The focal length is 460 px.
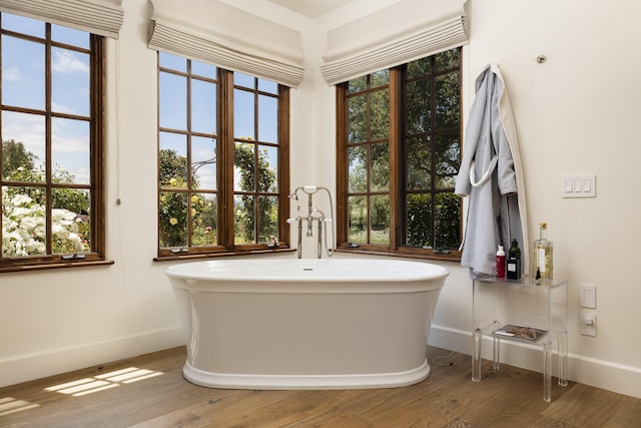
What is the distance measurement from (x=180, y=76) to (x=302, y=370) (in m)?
2.24

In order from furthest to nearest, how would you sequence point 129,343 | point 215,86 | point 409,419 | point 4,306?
point 215,86 → point 129,343 → point 4,306 → point 409,419

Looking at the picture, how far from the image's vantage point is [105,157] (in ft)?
9.64

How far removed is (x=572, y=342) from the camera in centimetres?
263

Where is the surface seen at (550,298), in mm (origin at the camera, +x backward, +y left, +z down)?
(-2445, -1215, 445)

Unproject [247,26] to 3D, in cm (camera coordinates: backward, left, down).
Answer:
(-365, 57, -148)

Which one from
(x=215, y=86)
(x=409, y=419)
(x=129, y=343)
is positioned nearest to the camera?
(x=409, y=419)

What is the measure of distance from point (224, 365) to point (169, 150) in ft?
5.29

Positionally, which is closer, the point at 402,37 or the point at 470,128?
the point at 470,128

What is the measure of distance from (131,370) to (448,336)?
2.06 m

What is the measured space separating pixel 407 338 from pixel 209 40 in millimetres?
2499

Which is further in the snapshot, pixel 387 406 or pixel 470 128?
pixel 470 128

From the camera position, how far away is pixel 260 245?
384 centimetres

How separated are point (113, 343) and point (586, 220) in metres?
2.93

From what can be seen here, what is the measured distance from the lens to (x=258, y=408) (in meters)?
2.23

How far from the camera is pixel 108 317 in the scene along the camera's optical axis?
295cm

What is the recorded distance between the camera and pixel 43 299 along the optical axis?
106 inches

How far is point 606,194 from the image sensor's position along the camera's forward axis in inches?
97.9

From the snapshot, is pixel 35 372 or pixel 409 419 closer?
pixel 409 419

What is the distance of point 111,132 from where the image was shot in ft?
9.71

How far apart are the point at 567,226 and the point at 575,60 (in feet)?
3.06

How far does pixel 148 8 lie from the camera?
3.12 metres

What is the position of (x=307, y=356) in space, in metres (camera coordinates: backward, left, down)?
(-2.48, 0.07, 0.76)
